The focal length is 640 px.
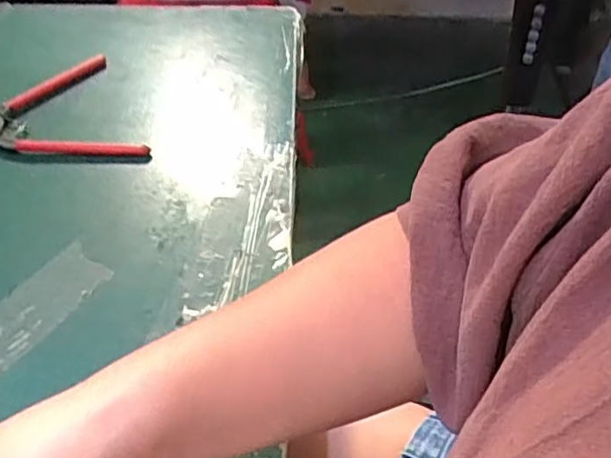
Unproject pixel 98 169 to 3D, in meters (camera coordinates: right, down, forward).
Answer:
(-0.153, -0.043, 0.503)

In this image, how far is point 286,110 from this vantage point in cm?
54.9

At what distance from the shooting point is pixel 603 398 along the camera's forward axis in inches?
6.62

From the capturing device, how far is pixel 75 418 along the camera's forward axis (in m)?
0.234

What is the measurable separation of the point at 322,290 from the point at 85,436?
113mm

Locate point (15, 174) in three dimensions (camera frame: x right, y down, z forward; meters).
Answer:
(-0.210, -0.039, 0.497)

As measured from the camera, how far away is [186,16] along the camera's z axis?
684 mm

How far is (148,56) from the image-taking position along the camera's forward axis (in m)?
0.623

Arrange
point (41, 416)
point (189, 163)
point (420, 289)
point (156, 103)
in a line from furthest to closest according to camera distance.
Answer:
point (156, 103)
point (189, 163)
point (420, 289)
point (41, 416)

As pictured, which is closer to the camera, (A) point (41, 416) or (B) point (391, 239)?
(A) point (41, 416)

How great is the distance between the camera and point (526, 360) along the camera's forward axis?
20.6 cm

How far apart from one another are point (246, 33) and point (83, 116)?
185mm

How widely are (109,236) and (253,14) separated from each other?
0.327 m

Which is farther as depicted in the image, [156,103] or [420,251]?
[156,103]

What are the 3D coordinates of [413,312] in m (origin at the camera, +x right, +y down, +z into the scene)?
(0.050, 0.039, 0.293)

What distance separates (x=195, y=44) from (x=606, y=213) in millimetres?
504

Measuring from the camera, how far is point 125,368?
0.254m

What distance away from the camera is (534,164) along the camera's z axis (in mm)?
250

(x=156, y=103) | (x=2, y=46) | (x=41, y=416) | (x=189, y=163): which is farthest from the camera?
(x=2, y=46)

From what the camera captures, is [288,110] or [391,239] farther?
[288,110]

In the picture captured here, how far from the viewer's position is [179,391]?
24.4 cm

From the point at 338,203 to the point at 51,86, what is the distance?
3.554ft

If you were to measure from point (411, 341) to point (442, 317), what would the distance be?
0.76 inches
